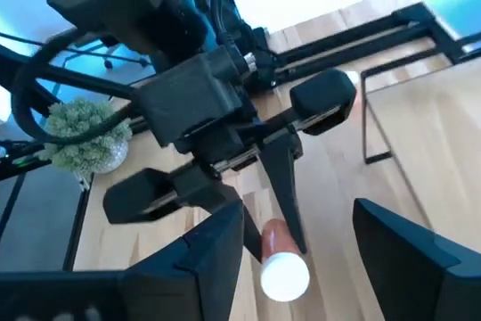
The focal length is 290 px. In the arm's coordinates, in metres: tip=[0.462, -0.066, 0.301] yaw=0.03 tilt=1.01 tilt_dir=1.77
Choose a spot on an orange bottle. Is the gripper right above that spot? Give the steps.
Orange bottle: at (284, 276)
Where the gripper would land: (340, 293)
Gap right in the image ~ -0.022 m
Gap up in the image ~ -0.009 m (measured parallel to the ground, though from here the point appears above the landing spot)
Image right, in the arm's axes = (cos(yaw), sin(yaw)) = (cos(0.03), sin(0.03)) = (1.000, 0.030)
Image up, in the arm's axes = (-sin(yaw), cos(yaw)) = (-0.030, 1.000)
Move = gap right * image right + gap up * image up = -0.022 * (1.000, 0.030) + (-0.009) * (-0.030, 1.000) = (-0.022, -0.010) m
New position = tip + move = (0.462, -0.066) + (-0.022, -0.010) = (0.440, -0.076) m
Length of the move = sqrt((-0.022)**2 + (-0.010)**2) = 0.024 m
Lined up (within 0.02 m)? 0.024 >= 0.02, so no
